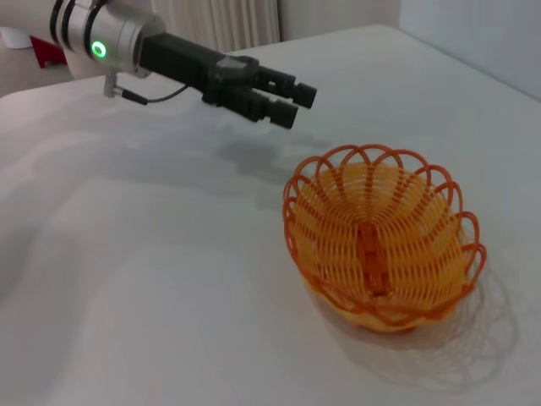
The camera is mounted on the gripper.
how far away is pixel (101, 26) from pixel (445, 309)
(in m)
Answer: 0.324 meters
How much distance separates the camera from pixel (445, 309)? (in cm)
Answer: 28.3 centimeters
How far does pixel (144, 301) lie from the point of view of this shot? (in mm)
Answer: 354 millimeters
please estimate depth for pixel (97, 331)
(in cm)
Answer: 33.5 centimeters
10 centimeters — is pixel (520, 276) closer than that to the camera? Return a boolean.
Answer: false
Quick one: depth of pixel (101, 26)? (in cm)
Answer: 40.1 centimeters
